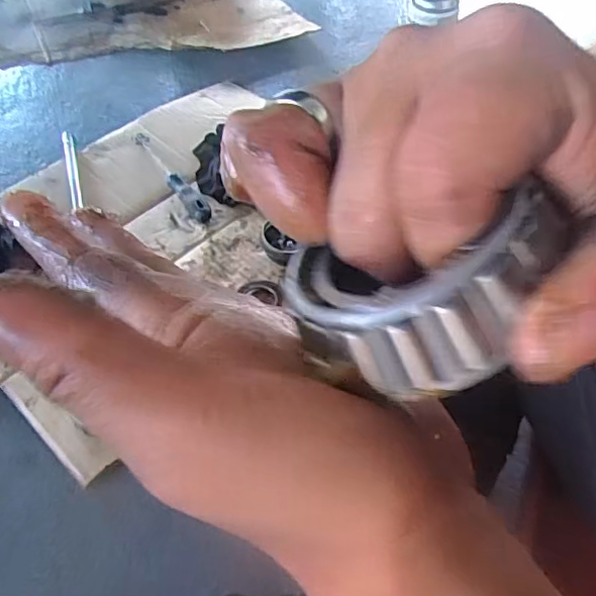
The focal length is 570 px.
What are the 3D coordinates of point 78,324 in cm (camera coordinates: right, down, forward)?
(-4.4, 0.5, 11.3)

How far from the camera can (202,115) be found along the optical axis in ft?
2.956

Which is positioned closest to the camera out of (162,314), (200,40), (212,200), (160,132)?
(162,314)

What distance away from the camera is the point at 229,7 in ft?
3.816

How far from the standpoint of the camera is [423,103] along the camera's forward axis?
0.127m

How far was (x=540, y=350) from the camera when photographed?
0.363 feet

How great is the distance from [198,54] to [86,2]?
44.5 centimetres

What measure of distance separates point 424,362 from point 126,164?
2.578 feet

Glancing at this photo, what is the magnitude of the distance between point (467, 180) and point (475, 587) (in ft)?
0.303

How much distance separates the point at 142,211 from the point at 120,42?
50.4 cm

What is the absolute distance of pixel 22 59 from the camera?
1.067 m

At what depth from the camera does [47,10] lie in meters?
1.218

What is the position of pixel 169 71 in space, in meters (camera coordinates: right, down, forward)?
(-0.225, -0.396, 0.999)

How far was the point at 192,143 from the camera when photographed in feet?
2.821

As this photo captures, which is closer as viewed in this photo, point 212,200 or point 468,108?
point 468,108

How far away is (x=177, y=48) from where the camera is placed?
1010mm

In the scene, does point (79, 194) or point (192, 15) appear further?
point (192, 15)

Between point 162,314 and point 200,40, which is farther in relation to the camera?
point 200,40

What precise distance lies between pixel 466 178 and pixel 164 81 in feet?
3.234

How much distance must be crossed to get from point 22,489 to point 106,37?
0.884m

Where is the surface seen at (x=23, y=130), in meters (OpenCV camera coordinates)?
(-0.439, -0.268, 0.916)

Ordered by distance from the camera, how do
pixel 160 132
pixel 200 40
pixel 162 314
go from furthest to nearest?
pixel 200 40
pixel 160 132
pixel 162 314

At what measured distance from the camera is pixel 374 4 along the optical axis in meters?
1.122
